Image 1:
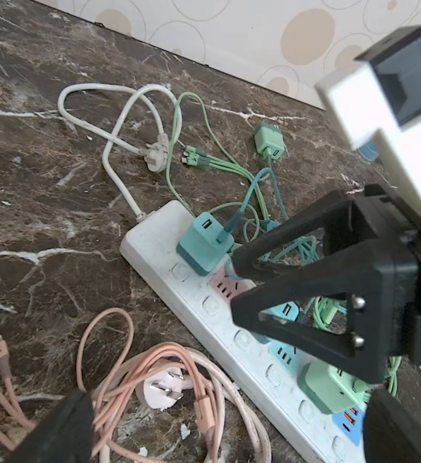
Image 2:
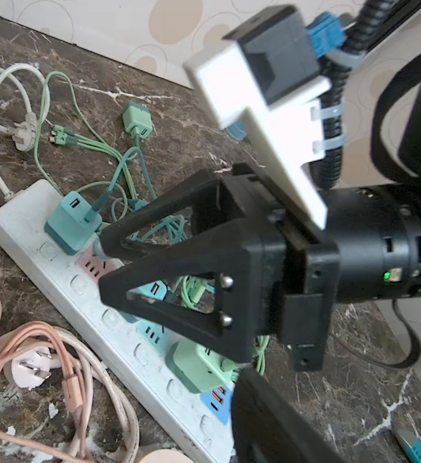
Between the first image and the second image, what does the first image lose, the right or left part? right
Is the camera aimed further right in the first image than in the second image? no
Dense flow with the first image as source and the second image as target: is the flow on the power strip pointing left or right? left
